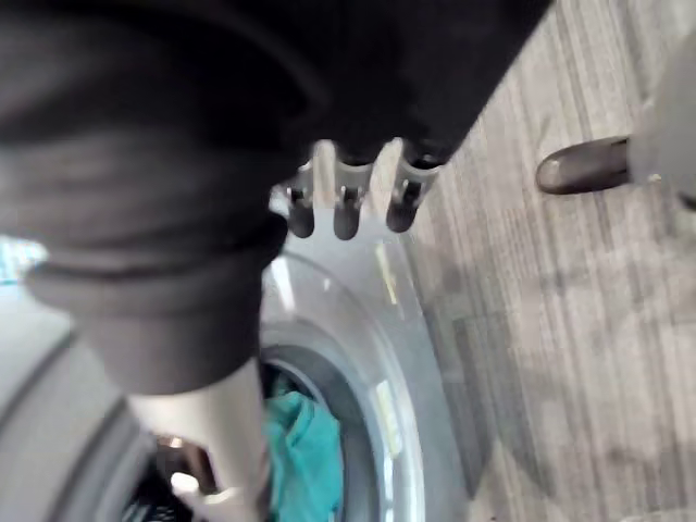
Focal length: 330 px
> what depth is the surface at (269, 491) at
~3in
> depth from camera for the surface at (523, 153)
~20in
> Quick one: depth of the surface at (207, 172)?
~2in
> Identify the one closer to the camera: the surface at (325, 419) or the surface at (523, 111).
the surface at (325, 419)
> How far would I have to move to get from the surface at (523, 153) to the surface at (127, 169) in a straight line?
~24in
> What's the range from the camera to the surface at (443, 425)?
~21in
